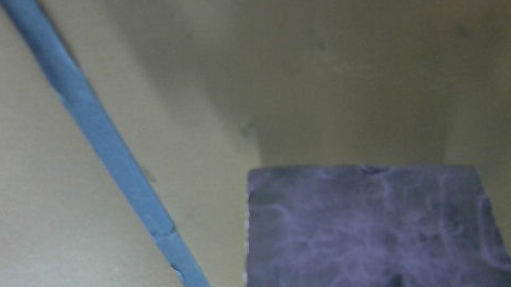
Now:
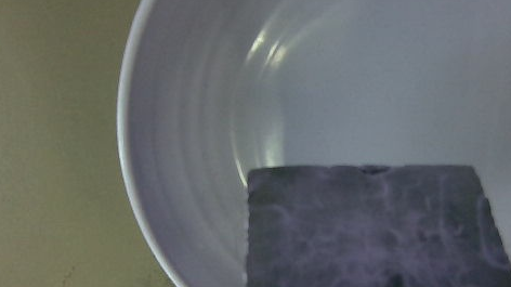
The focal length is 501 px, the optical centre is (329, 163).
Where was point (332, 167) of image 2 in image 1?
moved
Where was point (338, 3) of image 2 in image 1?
out of view
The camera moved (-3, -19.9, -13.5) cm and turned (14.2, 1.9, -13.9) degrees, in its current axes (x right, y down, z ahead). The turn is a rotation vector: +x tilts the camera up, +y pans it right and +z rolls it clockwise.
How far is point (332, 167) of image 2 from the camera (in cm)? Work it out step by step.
Same point in image 1: it moved, so can't triangulate
Depth by eye ≈ 12.5 cm
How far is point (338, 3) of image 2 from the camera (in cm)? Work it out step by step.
Same point in image 1: out of view, so can't triangulate
Depth by eye ≈ 16.2 cm
